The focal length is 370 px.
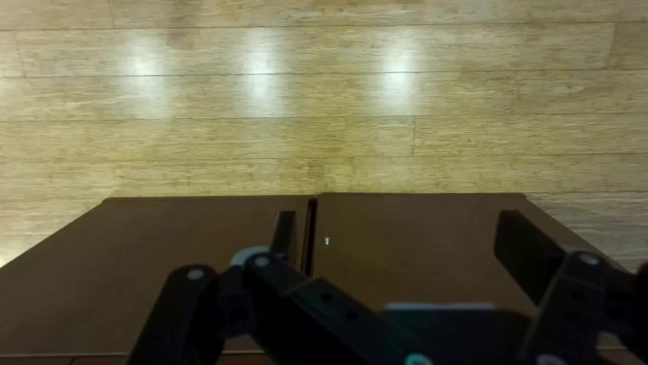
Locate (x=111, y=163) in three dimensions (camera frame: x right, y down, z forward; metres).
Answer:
(-0.743, -0.074, 1.283)

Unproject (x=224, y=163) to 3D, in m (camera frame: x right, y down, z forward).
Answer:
(-0.353, -0.072, 1.285)

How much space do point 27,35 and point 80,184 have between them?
489mm

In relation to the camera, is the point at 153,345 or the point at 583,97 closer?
the point at 153,345

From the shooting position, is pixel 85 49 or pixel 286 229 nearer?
pixel 286 229

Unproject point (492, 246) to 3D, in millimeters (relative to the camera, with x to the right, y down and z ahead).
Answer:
(414, 154, 928)

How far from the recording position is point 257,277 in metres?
0.109

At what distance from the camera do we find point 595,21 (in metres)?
1.135

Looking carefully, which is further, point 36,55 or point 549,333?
point 36,55

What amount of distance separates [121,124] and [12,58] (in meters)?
0.371

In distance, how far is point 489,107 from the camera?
1226mm

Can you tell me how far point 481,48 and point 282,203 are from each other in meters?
0.805

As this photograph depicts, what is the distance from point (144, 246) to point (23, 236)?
0.763m

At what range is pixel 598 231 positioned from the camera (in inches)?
54.79

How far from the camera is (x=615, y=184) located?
132.6 cm

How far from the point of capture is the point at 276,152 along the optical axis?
1272 millimetres

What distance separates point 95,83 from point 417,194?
1126mm

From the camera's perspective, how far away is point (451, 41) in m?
1.153

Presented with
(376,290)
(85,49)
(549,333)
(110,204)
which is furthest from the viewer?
(110,204)

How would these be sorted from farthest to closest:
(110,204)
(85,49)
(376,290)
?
(110,204), (85,49), (376,290)

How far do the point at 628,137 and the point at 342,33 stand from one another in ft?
3.380

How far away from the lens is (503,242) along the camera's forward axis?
15.6cm

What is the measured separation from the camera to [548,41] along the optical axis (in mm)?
1156
